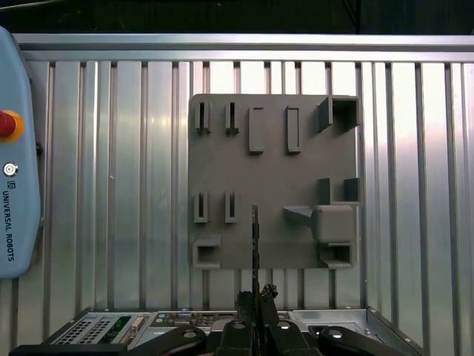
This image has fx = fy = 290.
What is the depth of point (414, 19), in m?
1.223
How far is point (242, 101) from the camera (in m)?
0.365
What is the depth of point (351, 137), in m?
0.368
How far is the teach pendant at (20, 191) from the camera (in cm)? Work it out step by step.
True size ~ 25.2 cm
Edge pixels: (20, 55), (20, 275)
Apparent size = 275 - 55 = 220 px
Distance = focal length * true size / apparent size = 290 * 25.2 / 220 = 33.2 cm
